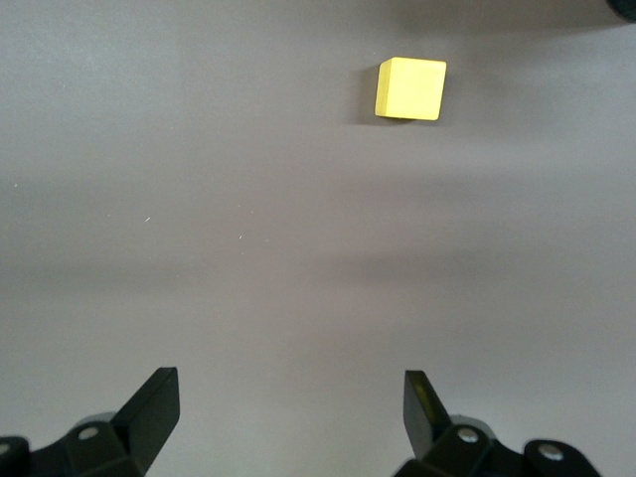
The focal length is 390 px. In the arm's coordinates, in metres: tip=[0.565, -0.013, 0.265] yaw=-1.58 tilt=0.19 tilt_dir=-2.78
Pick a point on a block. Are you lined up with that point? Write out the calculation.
Block: at (409, 81)
Going straight down, the gripper lands at: (291, 223)
Error right in the image ~ 0.107 m
Error up in the image ~ 0.139 m
Image right, in the arm's axes = (cos(yaw), sin(yaw)) = (cos(-1.58), sin(-1.58)) = (-0.009, -1.000)
Image up, in the arm's axes = (-sin(yaw), cos(yaw)) = (1.000, -0.009)
Move = error right * image right + error up * image up = 0.107 * (-0.009, -1.000) + 0.139 * (1.000, -0.009) = (0.138, -0.108) m
Target = tip + move = (0.565, -0.013) + (0.138, -0.108) = (0.703, -0.121) m
Distance to move = sqrt(0.138**2 + (-0.108)**2) = 0.175 m
Lined up (within 0.02 m)? 0.175 >= 0.02, so no
